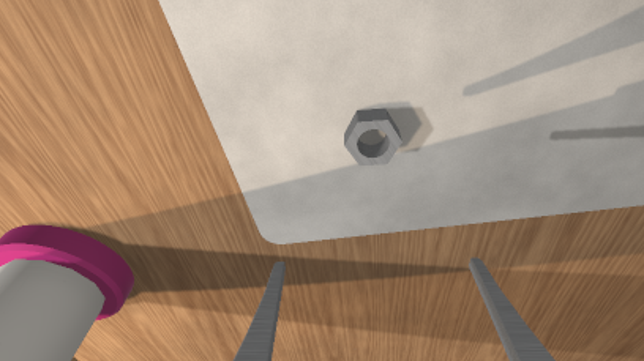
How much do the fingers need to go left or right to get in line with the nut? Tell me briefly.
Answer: Approximately 1.0cm right.
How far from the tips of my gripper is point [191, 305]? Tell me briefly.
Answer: About 23.3cm straight-line.
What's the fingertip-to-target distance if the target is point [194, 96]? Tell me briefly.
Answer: Distance is 12.7cm.
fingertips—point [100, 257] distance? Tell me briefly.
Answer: Around 21.6cm to point [100, 257].
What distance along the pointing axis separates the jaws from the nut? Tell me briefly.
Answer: Approximately 8.4cm.
